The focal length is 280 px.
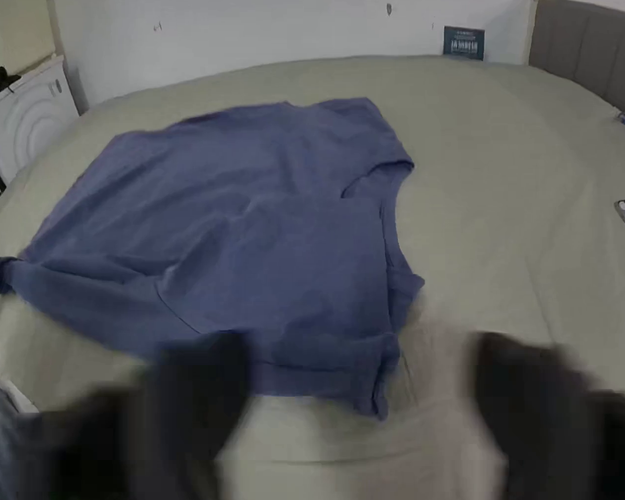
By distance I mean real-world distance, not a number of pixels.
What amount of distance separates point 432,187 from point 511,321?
0.175 m

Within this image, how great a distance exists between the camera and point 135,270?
0.270 metres

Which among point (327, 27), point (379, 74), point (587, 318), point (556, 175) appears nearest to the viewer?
point (587, 318)

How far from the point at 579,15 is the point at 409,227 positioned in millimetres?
932

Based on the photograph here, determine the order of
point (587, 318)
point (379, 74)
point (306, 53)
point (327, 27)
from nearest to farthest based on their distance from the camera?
point (587, 318) → point (379, 74) → point (327, 27) → point (306, 53)

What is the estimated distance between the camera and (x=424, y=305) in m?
0.215

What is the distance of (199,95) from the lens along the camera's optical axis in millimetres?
720

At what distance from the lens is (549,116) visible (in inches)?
14.44

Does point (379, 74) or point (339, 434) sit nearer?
point (339, 434)

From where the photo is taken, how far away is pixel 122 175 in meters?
0.394

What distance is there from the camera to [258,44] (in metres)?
0.895

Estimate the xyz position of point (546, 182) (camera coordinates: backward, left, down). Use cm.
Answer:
(-26.7, -29.9, -7.9)

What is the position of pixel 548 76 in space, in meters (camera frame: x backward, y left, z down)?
(-0.530, -0.713, -0.523)

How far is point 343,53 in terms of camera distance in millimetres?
892

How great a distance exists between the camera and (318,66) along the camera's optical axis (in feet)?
2.561

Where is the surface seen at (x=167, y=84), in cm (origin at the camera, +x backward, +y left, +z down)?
(-103.8, 70.3, -70.6)

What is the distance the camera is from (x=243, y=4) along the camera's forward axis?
774 millimetres

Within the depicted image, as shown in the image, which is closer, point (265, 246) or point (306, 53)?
point (265, 246)

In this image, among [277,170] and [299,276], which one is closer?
[299,276]

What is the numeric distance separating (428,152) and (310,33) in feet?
2.830

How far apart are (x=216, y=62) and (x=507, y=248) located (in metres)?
1.220

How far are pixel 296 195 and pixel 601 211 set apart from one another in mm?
380

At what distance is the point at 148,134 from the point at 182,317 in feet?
1.479
